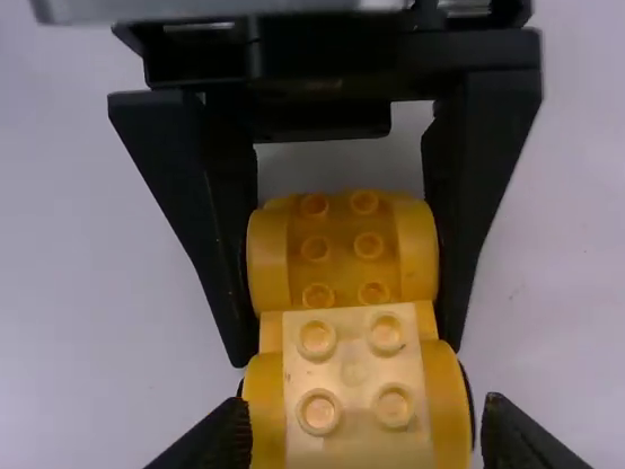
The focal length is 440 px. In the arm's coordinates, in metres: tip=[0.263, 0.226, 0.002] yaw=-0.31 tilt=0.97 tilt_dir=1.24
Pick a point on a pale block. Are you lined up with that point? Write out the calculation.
Pale block: pixel (358, 432)
Spot straight below the gripper: (365, 422)
Error right in the picture ≈ -0.001 m
Error up in the picture ≈ -0.003 m
Picture right, in the arm's axes = (cos(yaw), sin(yaw)) = (cos(-0.31), sin(-0.31)) = (0.952, -0.305)
Picture up, in the arm's axes = (-sin(yaw), cos(yaw)) = (0.305, 0.952)
Move = error right * picture right + error up * picture up = -0.001 * (0.952, -0.305) + (-0.003) * (0.305, 0.952) = (-0.002, -0.003) m
Goal = tip + move = (0.263, 0.226) + (-0.002, -0.003) = (0.261, 0.223) m
Distance to move = sqrt((-0.002)^2 + (-0.003)^2) = 0.004 m
Lined up (within 0.02 m)? 0.004 < 0.02, so yes
